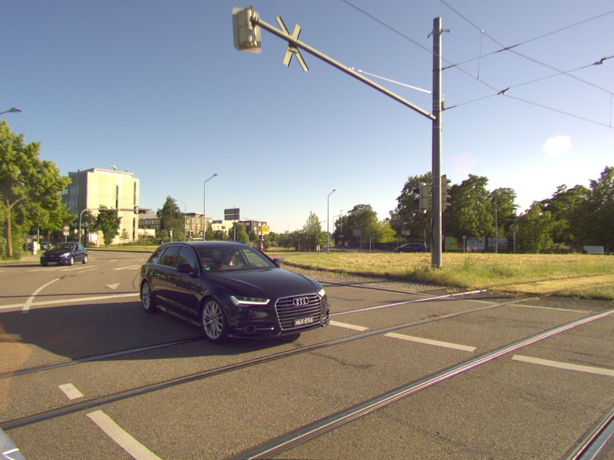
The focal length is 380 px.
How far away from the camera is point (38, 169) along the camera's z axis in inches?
1141

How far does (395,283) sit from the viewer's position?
13173 millimetres

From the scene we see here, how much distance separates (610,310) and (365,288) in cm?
598

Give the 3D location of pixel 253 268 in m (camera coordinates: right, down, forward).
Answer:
(-1.04, 0.73, 7.32)

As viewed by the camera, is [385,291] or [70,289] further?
[70,289]

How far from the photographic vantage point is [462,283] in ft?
39.2

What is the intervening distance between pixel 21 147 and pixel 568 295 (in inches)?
1400

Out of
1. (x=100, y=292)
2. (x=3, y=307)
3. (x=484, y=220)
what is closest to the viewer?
(x=3, y=307)

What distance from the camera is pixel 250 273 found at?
6720 mm

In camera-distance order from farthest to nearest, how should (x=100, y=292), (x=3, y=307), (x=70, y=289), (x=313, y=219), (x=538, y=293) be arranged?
(x=313, y=219), (x=70, y=289), (x=100, y=292), (x=538, y=293), (x=3, y=307)

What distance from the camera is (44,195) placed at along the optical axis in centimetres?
3053

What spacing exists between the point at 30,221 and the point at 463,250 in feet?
218

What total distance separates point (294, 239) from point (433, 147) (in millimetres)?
60247

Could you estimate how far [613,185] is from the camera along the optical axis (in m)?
58.3

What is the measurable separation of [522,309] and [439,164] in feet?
19.1

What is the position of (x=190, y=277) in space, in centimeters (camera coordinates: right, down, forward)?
(-199, 79, 640)

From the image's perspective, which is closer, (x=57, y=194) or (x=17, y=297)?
(x=17, y=297)

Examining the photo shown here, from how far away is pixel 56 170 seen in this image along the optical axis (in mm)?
32064

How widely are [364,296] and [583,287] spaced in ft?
23.5

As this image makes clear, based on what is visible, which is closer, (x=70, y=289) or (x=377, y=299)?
(x=377, y=299)

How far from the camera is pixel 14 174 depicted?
89.0 ft

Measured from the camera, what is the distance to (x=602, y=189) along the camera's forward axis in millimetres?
59345

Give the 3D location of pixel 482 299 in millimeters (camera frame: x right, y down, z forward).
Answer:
(4528, 1762, 10252)
